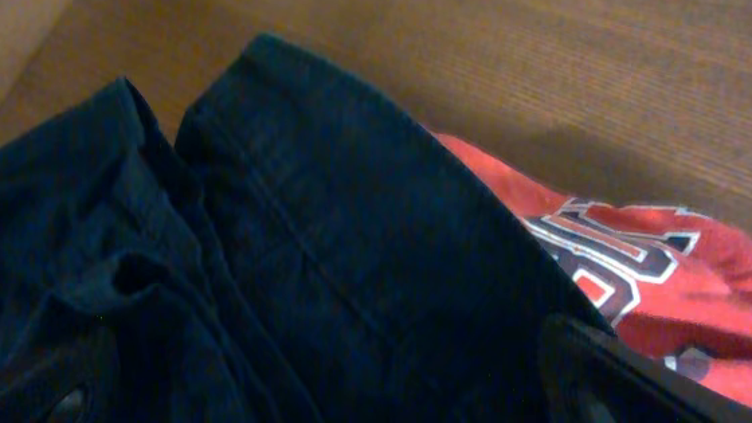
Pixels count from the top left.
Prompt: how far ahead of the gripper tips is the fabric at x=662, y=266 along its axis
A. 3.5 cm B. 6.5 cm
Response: A

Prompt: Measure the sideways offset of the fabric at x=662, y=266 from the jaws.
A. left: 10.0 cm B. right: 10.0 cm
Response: B

